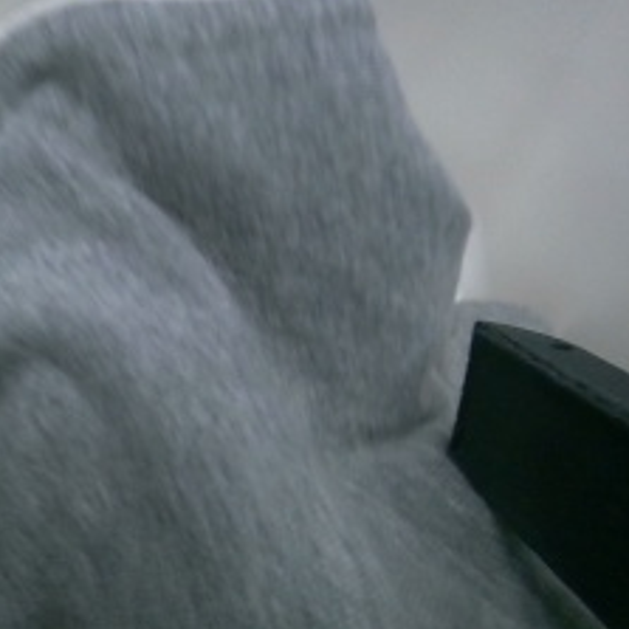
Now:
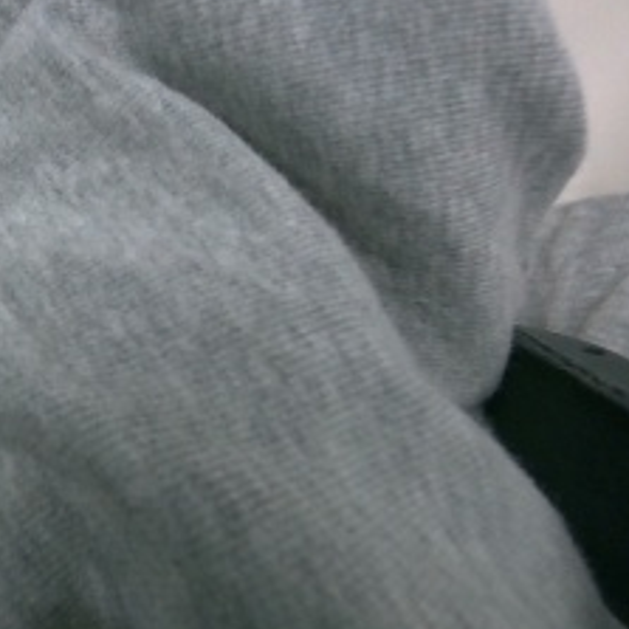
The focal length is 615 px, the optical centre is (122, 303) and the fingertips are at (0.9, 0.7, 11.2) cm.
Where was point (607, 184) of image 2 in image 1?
[505, 293]
